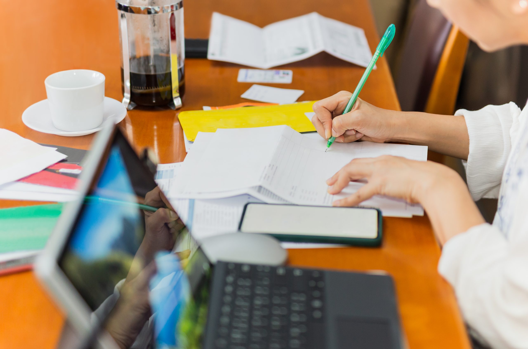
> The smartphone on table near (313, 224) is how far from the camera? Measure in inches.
28.0 in
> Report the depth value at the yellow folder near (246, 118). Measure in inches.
36.1 in
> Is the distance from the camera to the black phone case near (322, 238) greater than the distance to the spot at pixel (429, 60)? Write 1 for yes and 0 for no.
0
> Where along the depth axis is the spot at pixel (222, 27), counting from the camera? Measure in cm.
122.9 cm
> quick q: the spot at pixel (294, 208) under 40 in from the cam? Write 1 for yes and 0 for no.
1
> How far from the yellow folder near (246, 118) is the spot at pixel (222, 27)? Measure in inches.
14.3 in
